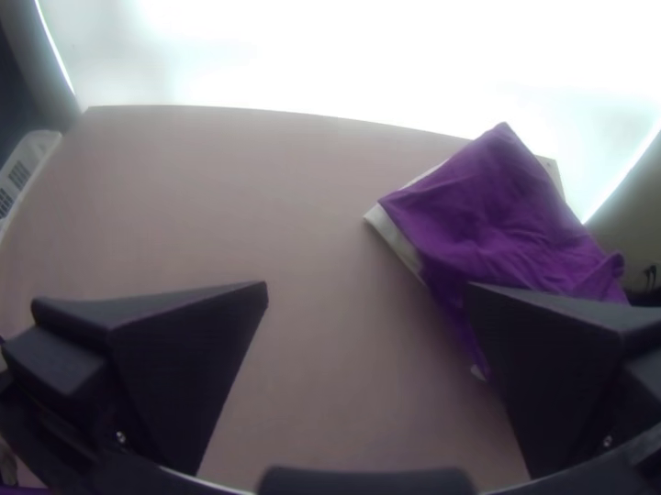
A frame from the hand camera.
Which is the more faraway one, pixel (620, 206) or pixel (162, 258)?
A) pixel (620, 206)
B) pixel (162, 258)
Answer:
A
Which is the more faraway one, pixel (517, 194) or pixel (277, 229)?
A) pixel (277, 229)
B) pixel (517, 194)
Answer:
A
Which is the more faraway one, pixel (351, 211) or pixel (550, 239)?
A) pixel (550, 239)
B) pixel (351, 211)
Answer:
B
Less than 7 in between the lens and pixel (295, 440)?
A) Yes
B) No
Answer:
B
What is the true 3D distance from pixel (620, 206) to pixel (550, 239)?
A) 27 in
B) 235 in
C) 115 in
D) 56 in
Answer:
A
